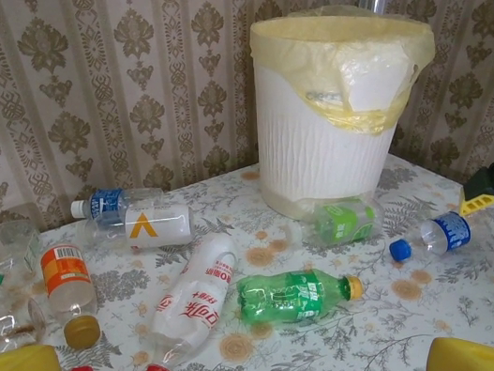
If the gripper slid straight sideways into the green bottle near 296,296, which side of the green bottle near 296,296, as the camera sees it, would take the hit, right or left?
Left
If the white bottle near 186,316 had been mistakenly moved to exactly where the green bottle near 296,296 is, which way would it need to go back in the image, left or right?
Left
